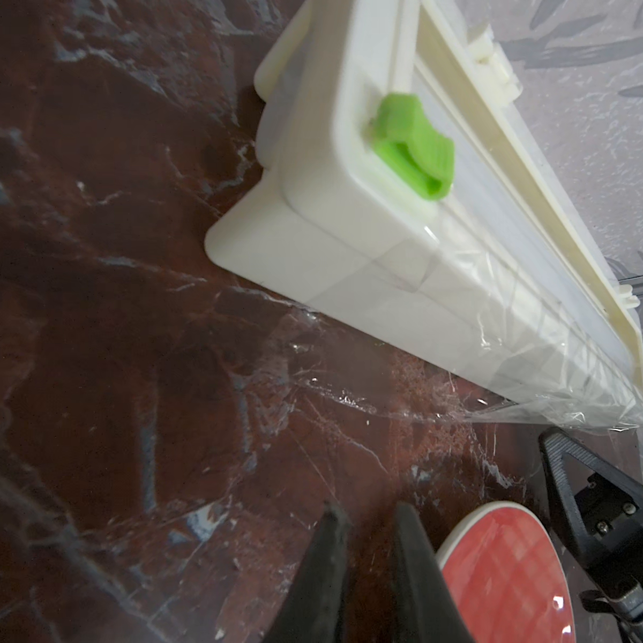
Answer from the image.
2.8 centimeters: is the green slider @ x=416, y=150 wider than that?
No.
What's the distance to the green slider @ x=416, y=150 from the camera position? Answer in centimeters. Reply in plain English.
The range from the camera to the green slider @ x=416, y=150 is 7.4 centimeters.
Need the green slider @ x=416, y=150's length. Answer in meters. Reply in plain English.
Lengthwise, the green slider @ x=416, y=150 comes in at around 0.022 meters.
